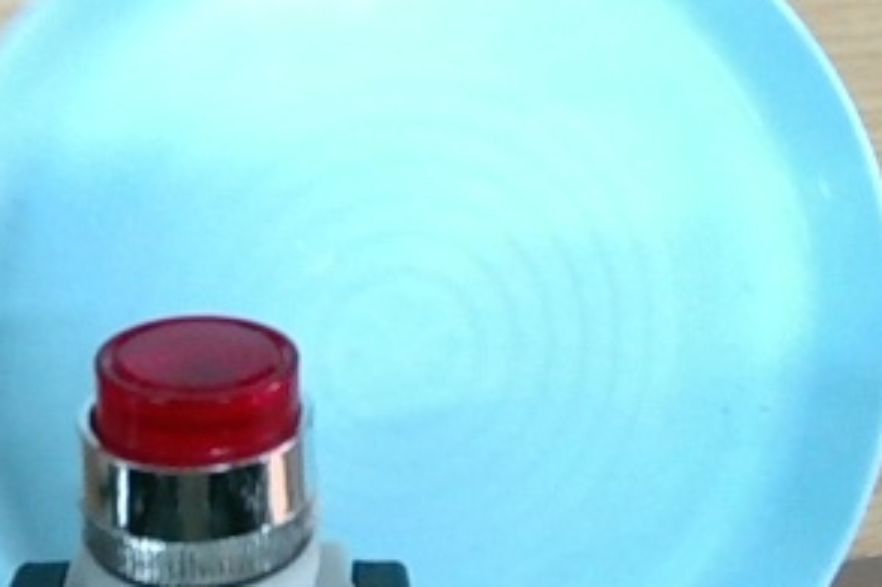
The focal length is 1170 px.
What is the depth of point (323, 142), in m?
0.22
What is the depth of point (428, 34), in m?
0.22
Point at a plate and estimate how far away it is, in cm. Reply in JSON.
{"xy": [441, 106], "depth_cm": 22.4}
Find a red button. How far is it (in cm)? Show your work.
Pixel: (194, 386)
Edge pixels: (97, 392), (299, 392)
Span in pixels = 299 − 97 = 202 px
Actual span ≈ 2.2 cm
Distance = focal length × actual span / span in pixels = 1170 × 2.2 / 202 = 12.7 cm
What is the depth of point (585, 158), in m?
0.23
